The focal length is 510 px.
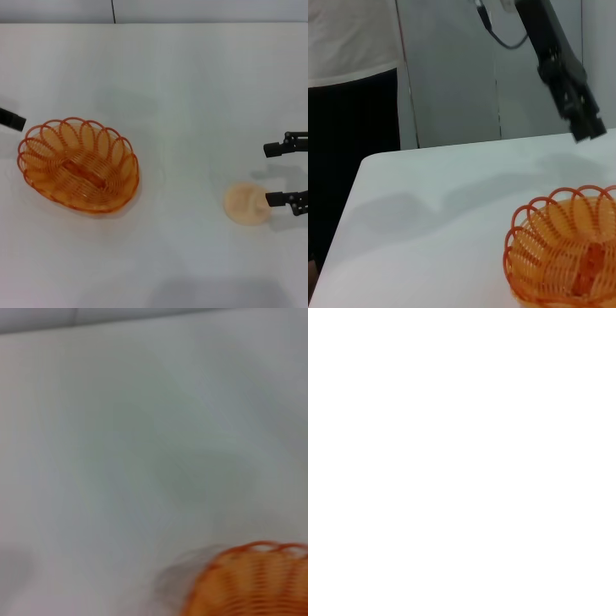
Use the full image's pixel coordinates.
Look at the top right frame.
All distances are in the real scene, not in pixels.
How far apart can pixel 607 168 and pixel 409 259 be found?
30.4cm

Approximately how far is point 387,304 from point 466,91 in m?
1.620

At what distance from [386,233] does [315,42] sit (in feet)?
2.232

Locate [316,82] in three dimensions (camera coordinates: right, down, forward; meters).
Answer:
(-0.317, -0.158, 1.151)

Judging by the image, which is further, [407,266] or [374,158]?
[374,158]

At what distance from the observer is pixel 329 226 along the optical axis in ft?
4.535

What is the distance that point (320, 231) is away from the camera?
1.390 m

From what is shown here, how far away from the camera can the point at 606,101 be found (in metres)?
1.703

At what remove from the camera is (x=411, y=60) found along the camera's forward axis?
197.4 centimetres

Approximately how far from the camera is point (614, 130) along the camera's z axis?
2.623 ft

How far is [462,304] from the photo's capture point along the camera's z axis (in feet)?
1.432

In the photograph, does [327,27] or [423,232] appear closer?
[423,232]

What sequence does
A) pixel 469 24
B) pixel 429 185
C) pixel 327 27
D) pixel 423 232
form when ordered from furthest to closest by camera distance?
pixel 469 24
pixel 327 27
pixel 429 185
pixel 423 232

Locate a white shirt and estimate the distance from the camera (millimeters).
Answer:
[320, 13], 1081 millimeters

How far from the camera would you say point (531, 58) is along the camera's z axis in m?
1.939

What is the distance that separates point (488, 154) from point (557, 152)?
9.9cm

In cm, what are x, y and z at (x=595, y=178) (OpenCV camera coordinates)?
(17.0, 3.1, 64.6)

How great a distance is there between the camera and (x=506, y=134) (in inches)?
81.69
